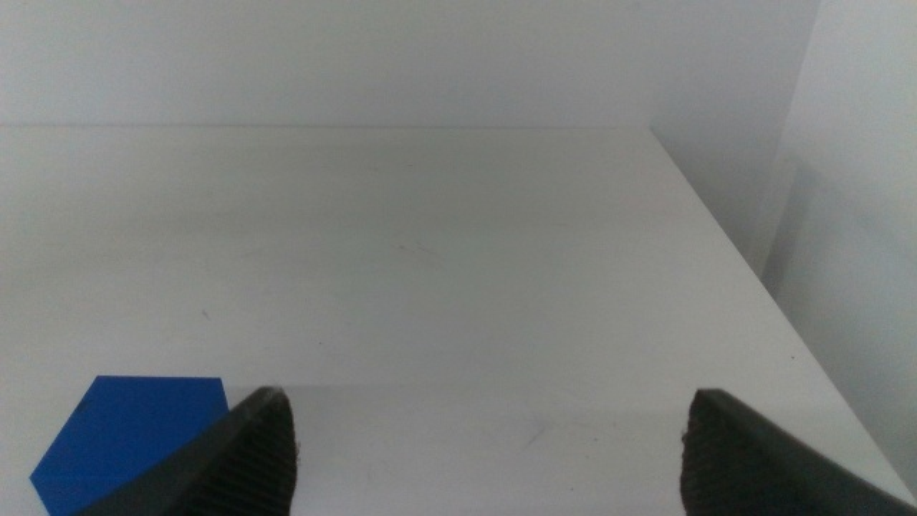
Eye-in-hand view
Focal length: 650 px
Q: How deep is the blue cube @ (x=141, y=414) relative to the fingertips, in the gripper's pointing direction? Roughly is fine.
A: 11cm
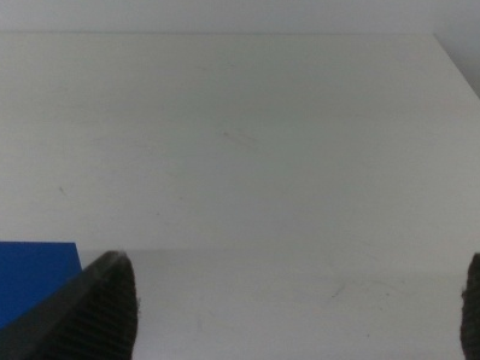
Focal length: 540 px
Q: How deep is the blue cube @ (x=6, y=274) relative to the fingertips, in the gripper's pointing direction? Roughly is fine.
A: 11cm
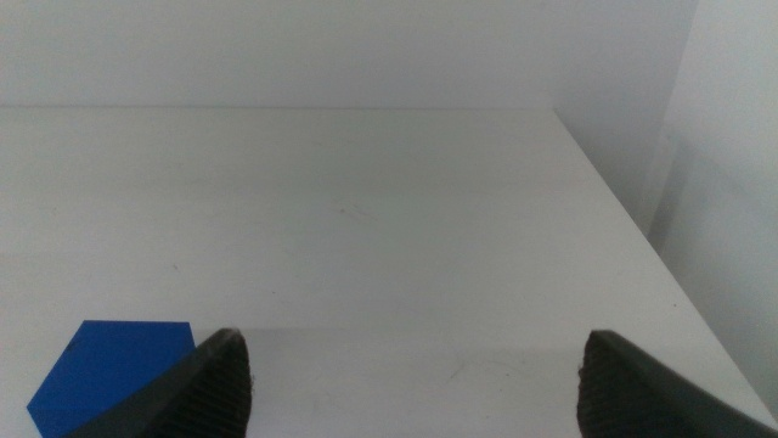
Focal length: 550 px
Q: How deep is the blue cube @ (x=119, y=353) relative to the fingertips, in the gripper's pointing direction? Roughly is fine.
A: 11cm
